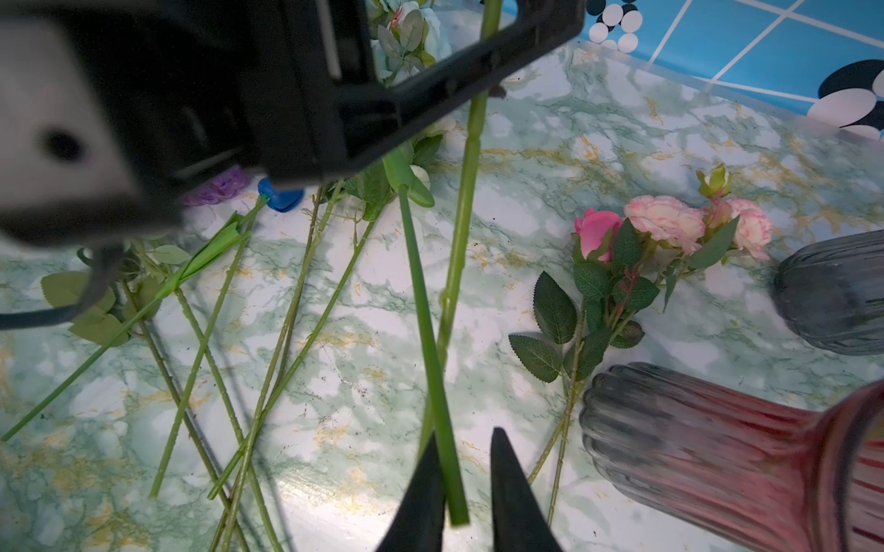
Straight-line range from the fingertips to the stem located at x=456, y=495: 0.024 meters.
